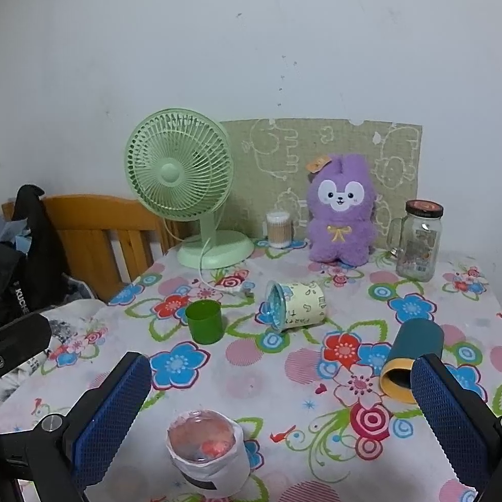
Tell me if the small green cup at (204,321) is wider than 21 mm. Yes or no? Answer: Yes
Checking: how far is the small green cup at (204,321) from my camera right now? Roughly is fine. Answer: 417 mm
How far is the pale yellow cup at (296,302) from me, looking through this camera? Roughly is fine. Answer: 426 mm
